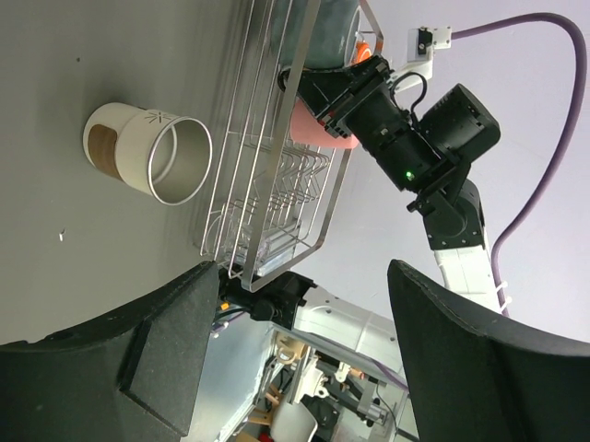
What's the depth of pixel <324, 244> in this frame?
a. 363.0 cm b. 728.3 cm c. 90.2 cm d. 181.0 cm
c
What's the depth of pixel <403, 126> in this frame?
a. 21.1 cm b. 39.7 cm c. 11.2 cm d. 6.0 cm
b
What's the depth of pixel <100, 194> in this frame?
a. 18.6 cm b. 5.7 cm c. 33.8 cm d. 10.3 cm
c
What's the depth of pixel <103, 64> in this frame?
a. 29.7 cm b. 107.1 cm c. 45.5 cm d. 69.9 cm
a
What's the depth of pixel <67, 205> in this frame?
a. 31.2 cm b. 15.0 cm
a
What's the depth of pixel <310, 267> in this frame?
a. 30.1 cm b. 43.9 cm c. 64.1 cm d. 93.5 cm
d
